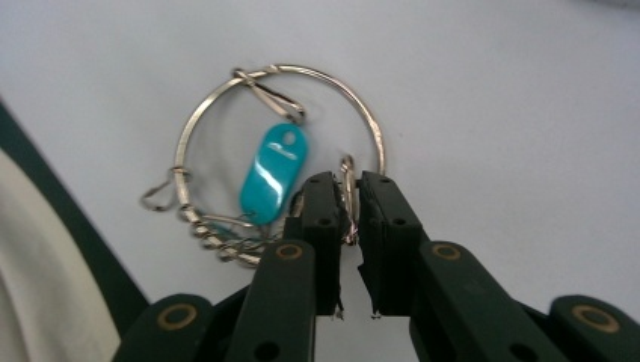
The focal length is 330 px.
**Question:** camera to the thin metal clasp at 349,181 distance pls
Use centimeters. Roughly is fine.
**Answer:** Its depth is about 14 cm.

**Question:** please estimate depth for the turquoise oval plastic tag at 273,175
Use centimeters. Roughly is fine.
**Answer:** I'd estimate 15 cm.

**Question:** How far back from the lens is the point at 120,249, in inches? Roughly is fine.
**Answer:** 7 in from the camera.

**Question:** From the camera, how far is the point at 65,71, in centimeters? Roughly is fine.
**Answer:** Roughly 17 cm.

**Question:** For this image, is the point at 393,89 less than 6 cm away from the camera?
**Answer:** no

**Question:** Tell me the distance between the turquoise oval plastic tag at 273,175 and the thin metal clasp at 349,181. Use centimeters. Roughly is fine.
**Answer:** 3 cm or so.

